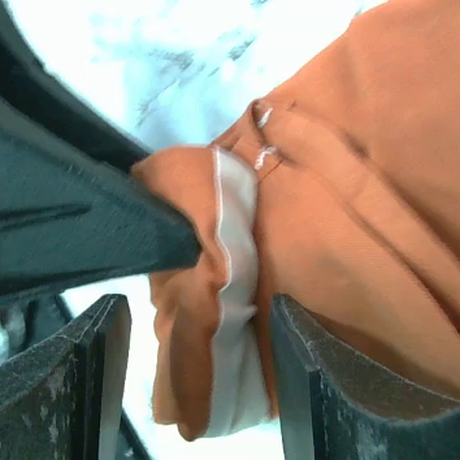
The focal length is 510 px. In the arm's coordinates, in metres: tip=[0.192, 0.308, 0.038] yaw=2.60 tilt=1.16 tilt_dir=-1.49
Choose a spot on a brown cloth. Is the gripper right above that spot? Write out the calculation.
Brown cloth: at (428, 187)
Where the gripper would land: (199, 306)
Gap right in the image ~ 0.058 m
Gap up in the image ~ 0.031 m
Image right, in the arm's axes = (cos(yaw), sin(yaw)) = (cos(2.60), sin(2.60)) = (-0.857, 0.516)
Image up, in the arm's axes = (-sin(yaw), cos(yaw)) = (-0.516, -0.857)
Move = gap right * image right + gap up * image up = 0.058 * (-0.857, 0.516) + 0.031 * (-0.516, -0.857) = (-0.066, 0.003) m
New position = tip + move = (0.192, 0.308) + (-0.066, 0.003) = (0.126, 0.311) m
Length of the move = sqrt((-0.066)**2 + 0.003**2) = 0.066 m
Lined up (within 0.02 m)? 0.066 >= 0.02, so no
